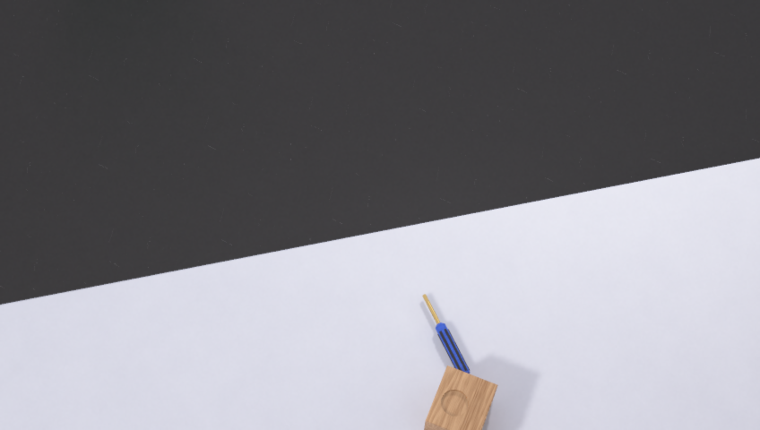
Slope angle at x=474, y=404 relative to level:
0°
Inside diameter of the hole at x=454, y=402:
2.8 cm
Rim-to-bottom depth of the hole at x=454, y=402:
0.4 cm
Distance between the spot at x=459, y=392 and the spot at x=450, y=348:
7.6 cm
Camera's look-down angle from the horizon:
64°
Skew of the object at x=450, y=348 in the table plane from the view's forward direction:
25°
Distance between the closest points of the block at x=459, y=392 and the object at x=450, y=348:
1.0 cm
